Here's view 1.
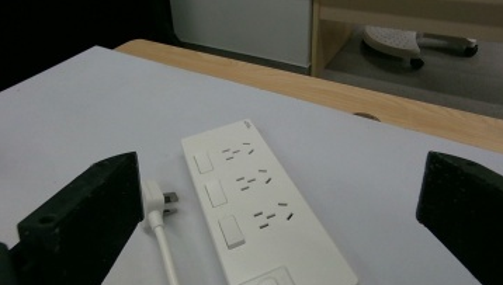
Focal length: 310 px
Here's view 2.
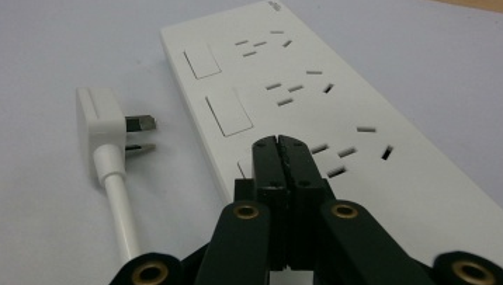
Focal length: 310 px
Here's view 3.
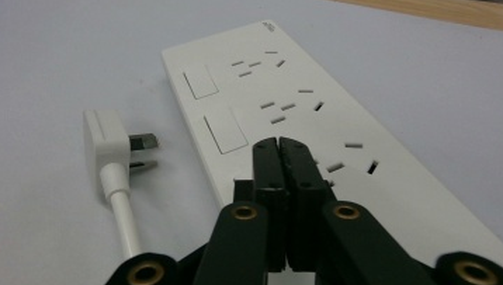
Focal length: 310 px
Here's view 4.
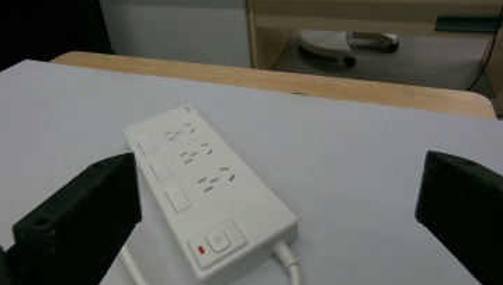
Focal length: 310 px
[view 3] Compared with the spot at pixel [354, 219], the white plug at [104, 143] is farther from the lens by 7 centimetres.
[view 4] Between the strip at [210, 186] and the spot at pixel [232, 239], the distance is 6 centimetres.
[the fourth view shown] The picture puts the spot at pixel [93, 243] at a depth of 7 centimetres.
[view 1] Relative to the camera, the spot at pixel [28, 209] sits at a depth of 31 centimetres.
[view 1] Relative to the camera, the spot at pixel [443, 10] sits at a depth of 116 centimetres.
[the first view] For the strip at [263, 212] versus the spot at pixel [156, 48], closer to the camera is the strip at [263, 212].
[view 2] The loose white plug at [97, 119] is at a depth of 13 centimetres.
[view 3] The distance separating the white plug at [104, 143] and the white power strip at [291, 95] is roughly 10 centimetres.
